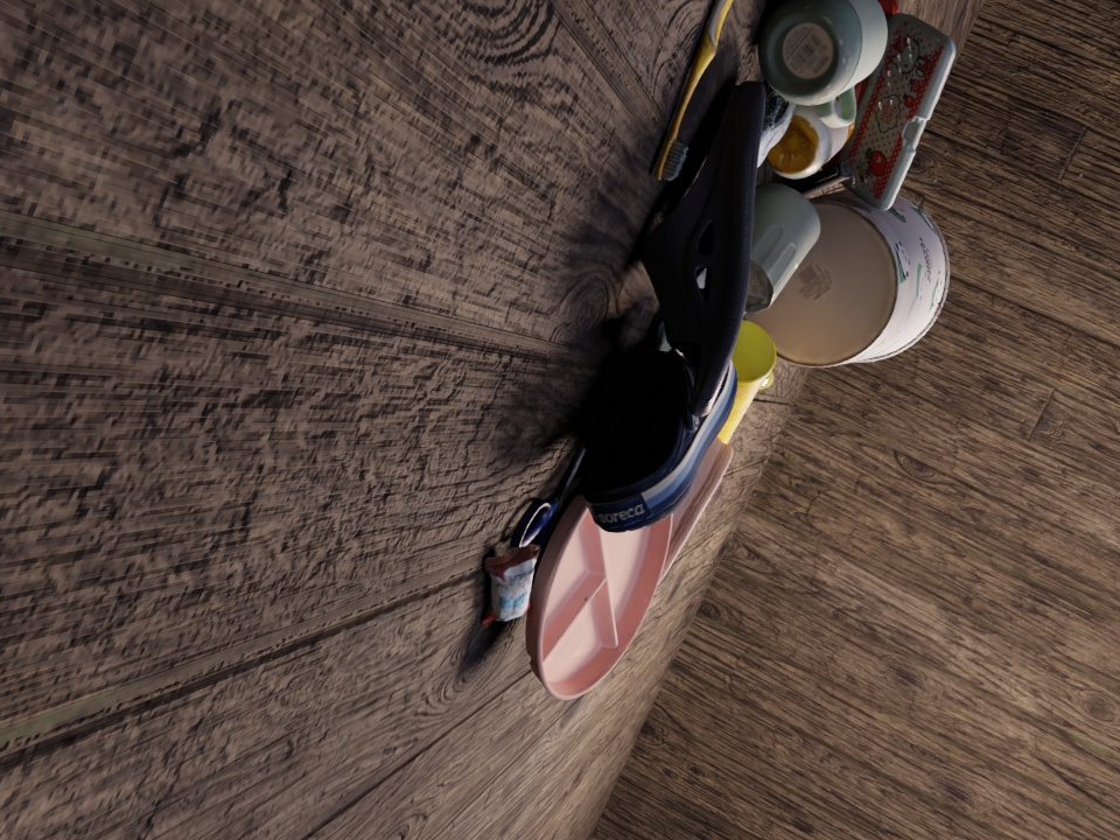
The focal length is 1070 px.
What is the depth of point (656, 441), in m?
0.83
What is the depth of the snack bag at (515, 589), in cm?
82.2
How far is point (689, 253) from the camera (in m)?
0.78
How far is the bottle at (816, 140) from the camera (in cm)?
105.5
